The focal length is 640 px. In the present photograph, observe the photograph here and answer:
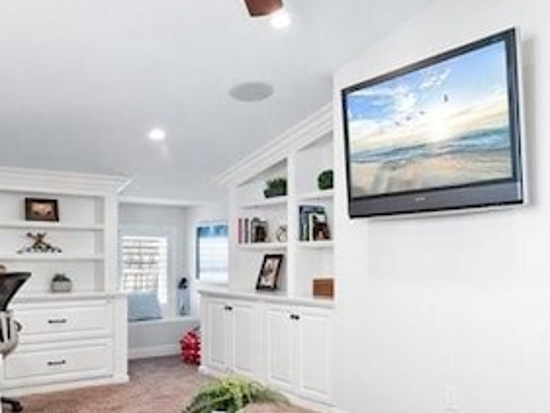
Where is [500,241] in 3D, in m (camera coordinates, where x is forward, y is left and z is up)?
(3.05, -1.11, -0.18)

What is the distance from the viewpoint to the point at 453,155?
3.13m

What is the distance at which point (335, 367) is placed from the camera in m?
4.15

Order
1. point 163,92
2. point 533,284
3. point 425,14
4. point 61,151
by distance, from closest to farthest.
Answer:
point 533,284
point 425,14
point 163,92
point 61,151

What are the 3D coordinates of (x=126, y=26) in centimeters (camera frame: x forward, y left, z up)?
(379, 82, 100)

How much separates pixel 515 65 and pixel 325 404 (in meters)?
2.67

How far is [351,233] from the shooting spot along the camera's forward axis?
13.4ft

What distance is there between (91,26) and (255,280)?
296cm

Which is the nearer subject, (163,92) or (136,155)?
(163,92)

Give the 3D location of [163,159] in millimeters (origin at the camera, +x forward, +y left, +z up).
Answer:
(6026, 1002, 412)

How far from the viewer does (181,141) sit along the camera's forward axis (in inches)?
221

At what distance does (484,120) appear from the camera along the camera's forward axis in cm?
297

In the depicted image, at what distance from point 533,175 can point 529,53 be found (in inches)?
22.5

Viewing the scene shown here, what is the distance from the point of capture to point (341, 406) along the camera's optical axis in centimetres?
406

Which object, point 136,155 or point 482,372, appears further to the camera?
point 136,155

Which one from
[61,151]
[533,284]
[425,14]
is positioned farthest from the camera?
[61,151]

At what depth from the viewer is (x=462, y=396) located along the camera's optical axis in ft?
10.4

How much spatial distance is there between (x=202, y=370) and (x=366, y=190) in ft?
10.6

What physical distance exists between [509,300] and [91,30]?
2731 millimetres

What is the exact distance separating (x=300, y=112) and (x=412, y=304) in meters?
2.03

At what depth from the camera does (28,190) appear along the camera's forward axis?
6043 mm

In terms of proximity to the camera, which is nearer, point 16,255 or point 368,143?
point 368,143

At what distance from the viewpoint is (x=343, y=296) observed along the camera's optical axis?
13.5 ft
